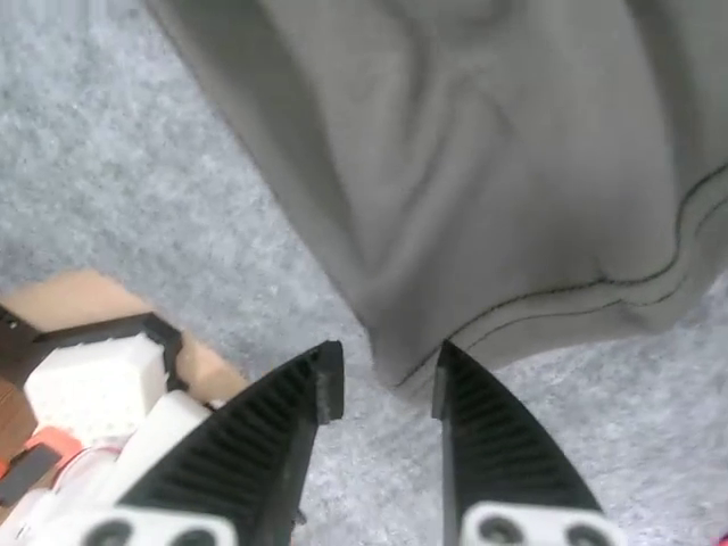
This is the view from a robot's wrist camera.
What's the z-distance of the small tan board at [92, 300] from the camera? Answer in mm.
186 mm
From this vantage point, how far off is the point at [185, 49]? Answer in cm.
12.4 cm
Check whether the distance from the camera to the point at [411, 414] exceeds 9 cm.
yep
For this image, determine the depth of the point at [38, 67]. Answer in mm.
135 mm
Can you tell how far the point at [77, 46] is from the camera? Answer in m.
0.129 m
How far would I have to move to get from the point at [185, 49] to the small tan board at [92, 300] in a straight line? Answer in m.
0.105 m
